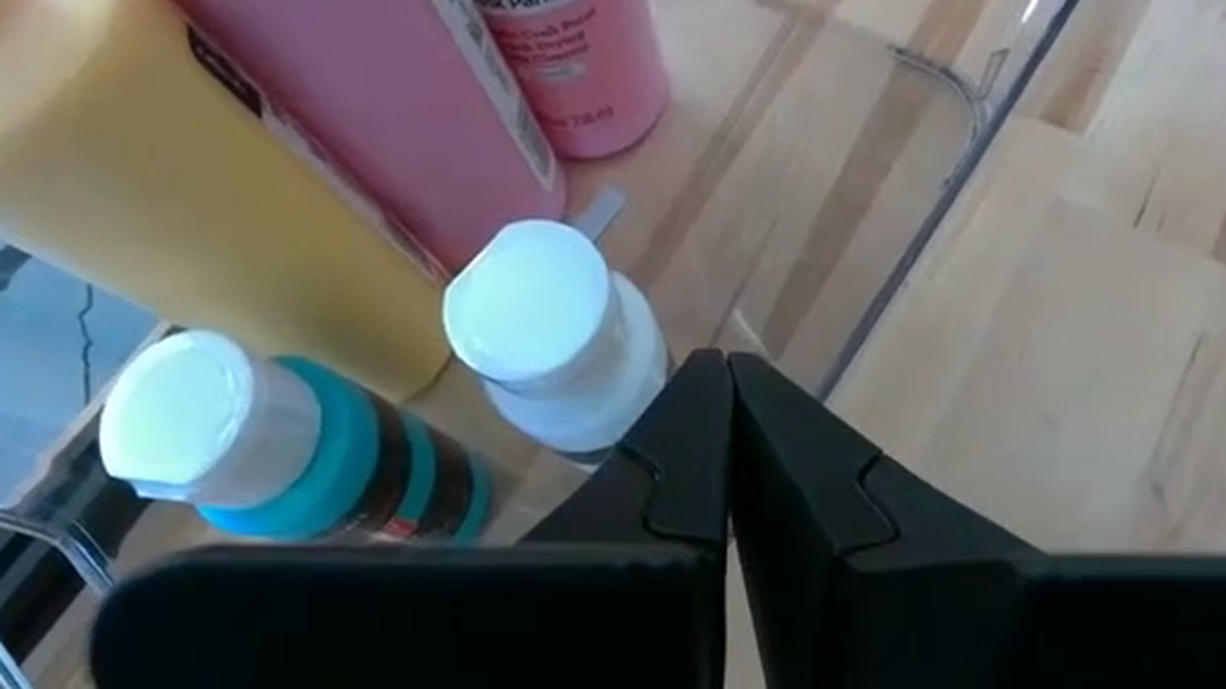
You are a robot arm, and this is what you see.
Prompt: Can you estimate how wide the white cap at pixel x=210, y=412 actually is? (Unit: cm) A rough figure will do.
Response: I'd say 3 cm.

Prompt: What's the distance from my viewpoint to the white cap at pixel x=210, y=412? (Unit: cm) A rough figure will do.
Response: About 12 cm.

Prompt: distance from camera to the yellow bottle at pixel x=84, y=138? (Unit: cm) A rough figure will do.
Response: 11 cm.

